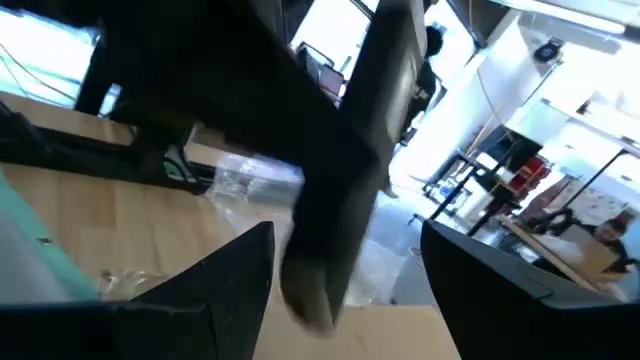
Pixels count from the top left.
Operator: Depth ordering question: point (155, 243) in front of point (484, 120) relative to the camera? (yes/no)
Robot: Yes
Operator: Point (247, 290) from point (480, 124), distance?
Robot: 186.9 in
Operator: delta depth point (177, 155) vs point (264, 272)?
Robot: 19.5 in
